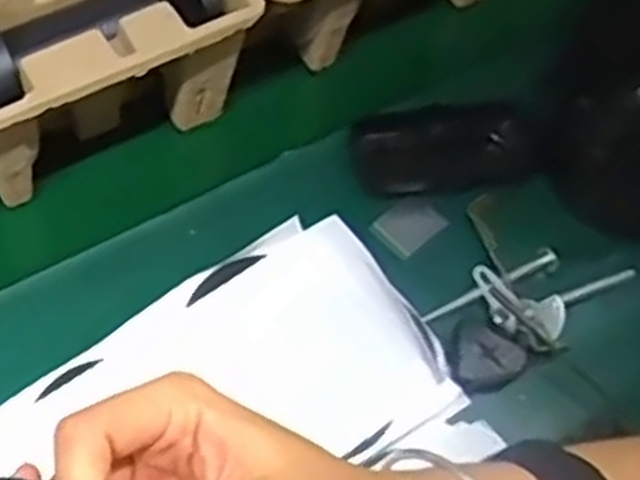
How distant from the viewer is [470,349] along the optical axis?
52.8cm

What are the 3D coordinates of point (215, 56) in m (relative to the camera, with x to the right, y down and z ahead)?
(-0.062, -0.107, 0.533)

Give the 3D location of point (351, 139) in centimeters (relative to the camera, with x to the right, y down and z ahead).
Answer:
(1.5, -6.2, 58.4)

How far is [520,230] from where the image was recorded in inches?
22.88

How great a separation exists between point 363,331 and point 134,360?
0.12 m

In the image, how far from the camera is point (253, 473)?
274 millimetres

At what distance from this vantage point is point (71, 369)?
46.2cm

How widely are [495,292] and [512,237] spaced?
4.6 cm

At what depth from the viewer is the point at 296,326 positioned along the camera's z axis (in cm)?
49.8

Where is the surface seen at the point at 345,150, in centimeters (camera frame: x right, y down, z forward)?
(1.2, -5.5, 58.2)

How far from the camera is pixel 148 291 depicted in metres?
0.55

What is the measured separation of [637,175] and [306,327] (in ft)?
0.71

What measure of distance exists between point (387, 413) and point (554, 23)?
0.34 m

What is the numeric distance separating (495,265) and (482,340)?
59 millimetres

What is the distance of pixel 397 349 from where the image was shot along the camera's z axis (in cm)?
50.3

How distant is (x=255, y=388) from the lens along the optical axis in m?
0.49

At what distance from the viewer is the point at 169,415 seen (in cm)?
27.5
